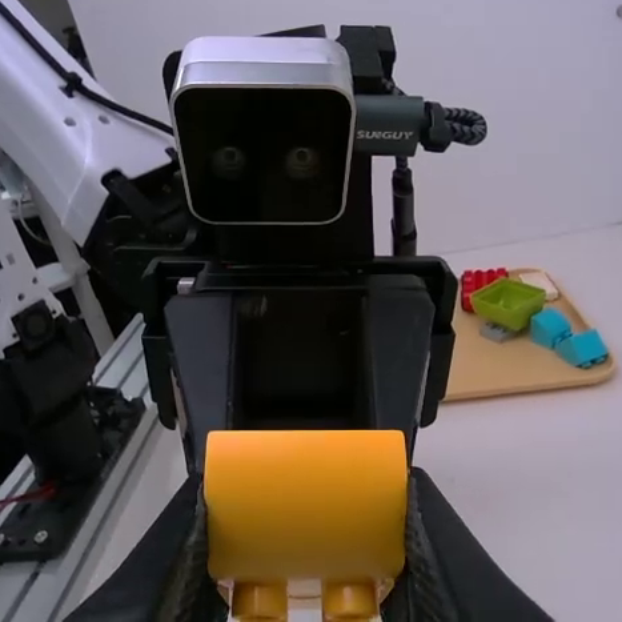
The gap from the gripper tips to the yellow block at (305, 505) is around 0.7 in.
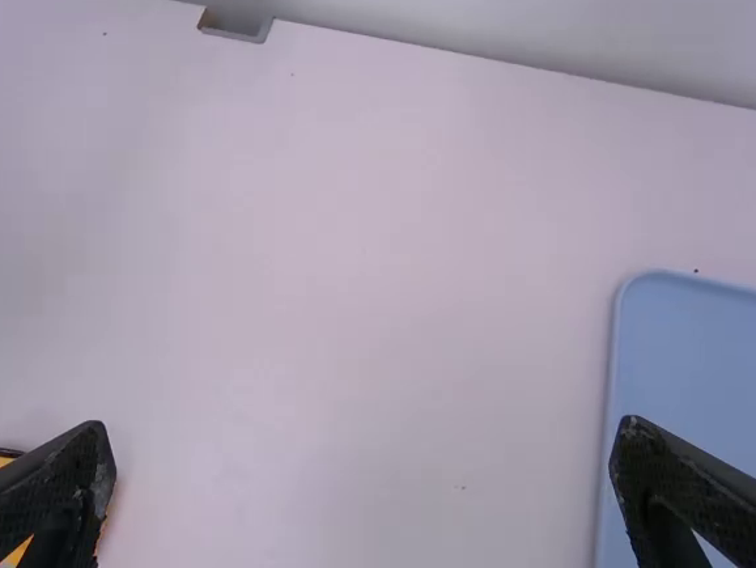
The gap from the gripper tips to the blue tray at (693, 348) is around 13.7 in.
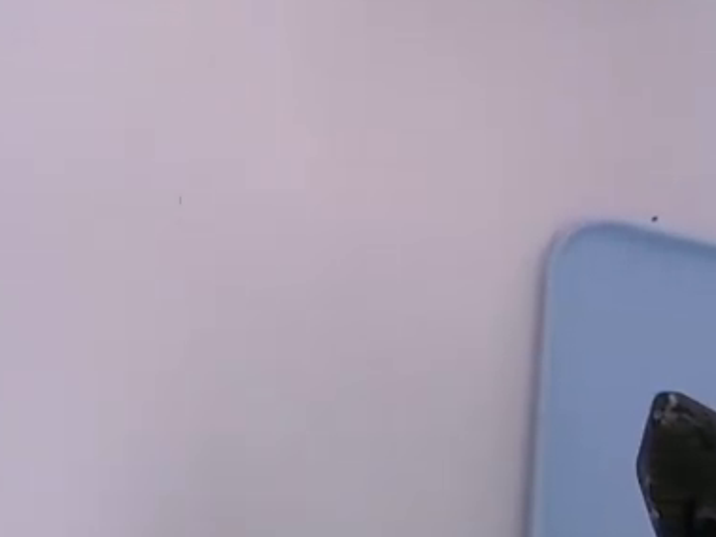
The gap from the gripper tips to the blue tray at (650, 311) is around 13.1 in.
